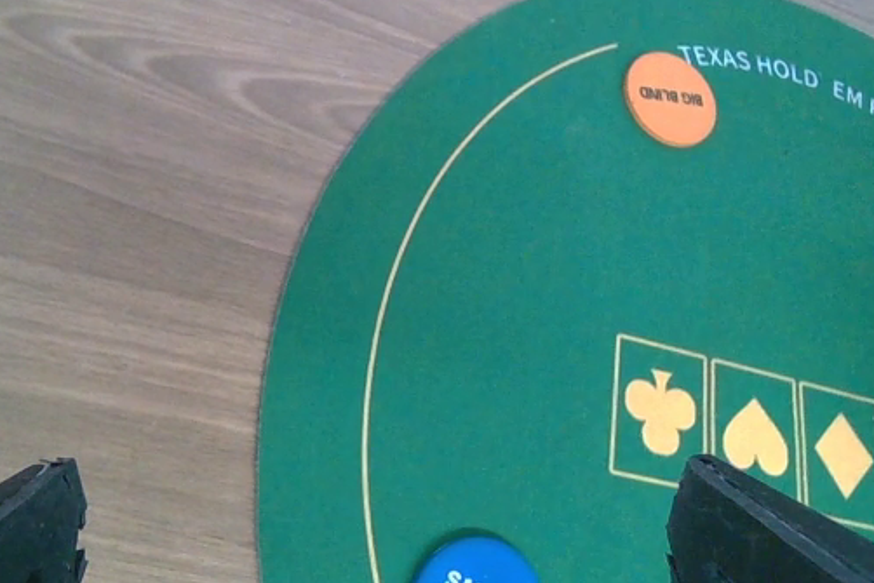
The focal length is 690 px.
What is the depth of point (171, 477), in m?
0.22
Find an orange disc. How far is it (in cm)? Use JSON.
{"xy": [671, 100], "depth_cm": 32.1}
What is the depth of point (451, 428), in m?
0.25
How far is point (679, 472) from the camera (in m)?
0.27
